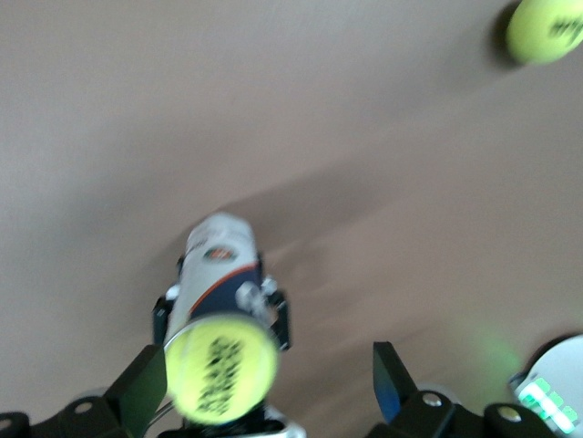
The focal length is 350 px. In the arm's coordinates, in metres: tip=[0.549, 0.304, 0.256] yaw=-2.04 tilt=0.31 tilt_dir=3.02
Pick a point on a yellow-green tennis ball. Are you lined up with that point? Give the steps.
Yellow-green tennis ball: at (545, 27)
Going straight down, the gripper lands at: (256, 185)
Offset right in the image ≈ 0.270 m
Offset up in the image ≈ 0.154 m
Image right, in the arm's axes = (cos(yaw), sin(yaw)) = (cos(-2.04), sin(-2.04)) = (-0.452, -0.892)
Image up, in the arm's axes = (-sin(yaw), cos(yaw)) = (0.892, -0.452)
Move = offset right * image right + offset up * image up = 0.270 * (-0.452, -0.892) + 0.154 * (0.892, -0.452) = (0.015, -0.310) m
Target = tip + move = (0.549, 0.304) + (0.015, -0.310) = (0.564, -0.006) m
Length of the move = sqrt(0.015^2 + (-0.310)^2) = 0.310 m
Lined up (within 0.02 m)? 0.310 >= 0.02, so no
